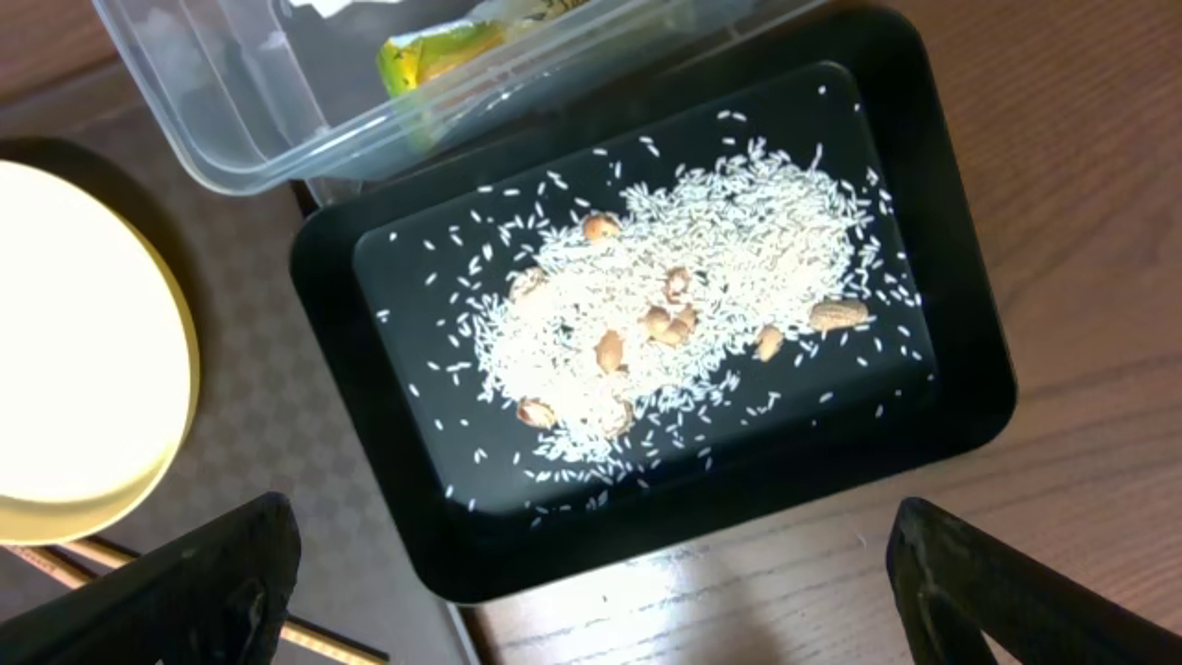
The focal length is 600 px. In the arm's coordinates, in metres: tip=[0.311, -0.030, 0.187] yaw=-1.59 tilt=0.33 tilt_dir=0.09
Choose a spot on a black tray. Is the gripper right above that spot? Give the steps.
Black tray: at (482, 556)
Going straight down, the gripper lands at: (603, 361)
Gap right in the image ≈ -0.060 m
Gap up in the image ≈ -0.100 m
Image right, in the arm's axes = (cos(yaw), sin(yaw)) = (cos(-1.59), sin(-1.59)) = (-0.019, -1.000)
Image up, in the arm's axes = (-sin(yaw), cos(yaw)) = (1.000, -0.019)
Move = gap right × image right + gap up × image up = -0.060 × (-0.019, -1.000) + (-0.100) × (1.000, -0.019) = (-0.099, 0.062) m
Target = tip + move = (0.311, -0.030) + (-0.099, 0.062) = (0.212, 0.032) m
Distance to move = √((-0.099)² + 0.062²) = 0.117 m
Lined up (within 0.02 m)? 0.117 ≥ 0.02, so no
